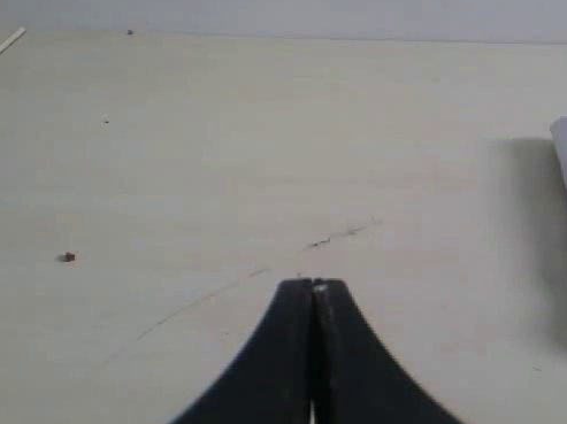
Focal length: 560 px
how far away is the spot at (x=120, y=324) from the camera in this shot
Answer in meters. A rough figure will do. Return JSON.
Answer: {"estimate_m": 0.34}
Estimate how far from the lens the spot at (x=290, y=129) is. Answer in meters. A rough figure will do. Return JSON.
Answer: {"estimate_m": 0.51}
Camera-to-spot at (x=38, y=163) range (meters)? A rough figure will do. Return JSON.
Answer: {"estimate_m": 0.47}
Which is further off, the spot at (x=542, y=363) or the spot at (x=458, y=220)? Return JSON.
Answer: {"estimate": "spot at (x=458, y=220)"}
What distance is there between the spot at (x=120, y=324) and the spot at (x=90, y=129) (meters)? A rough figure will do. Return JSON.
Answer: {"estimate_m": 0.23}
Let me know the depth of the spot at (x=212, y=180). Answer in meters. A rough figure will do. Return JSON.
Answer: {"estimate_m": 0.45}
Please tell me the depth of the spot at (x=90, y=129) as seen from the camera. Answer in meters. A rough figure will do. Return JSON.
Answer: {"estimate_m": 0.51}
